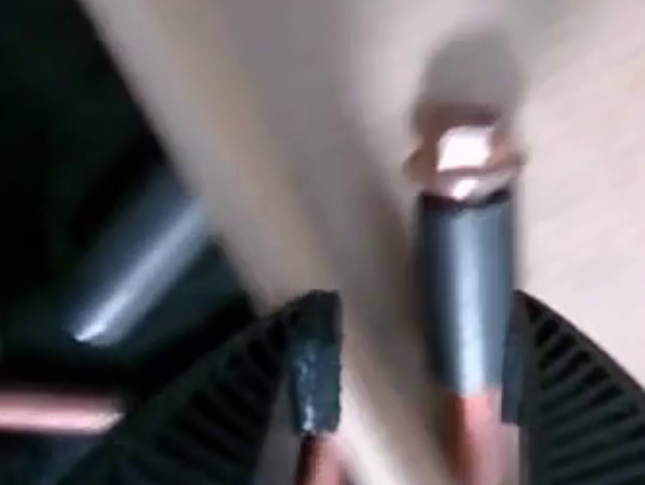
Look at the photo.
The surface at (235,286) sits 7.1 in from the camera.
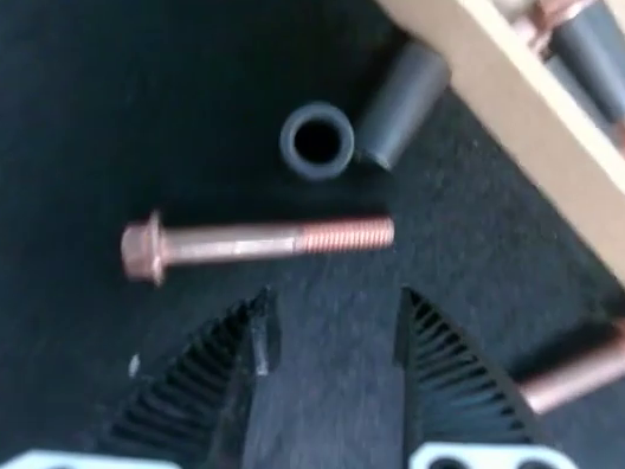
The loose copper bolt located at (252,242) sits 6.2 in from the camera.
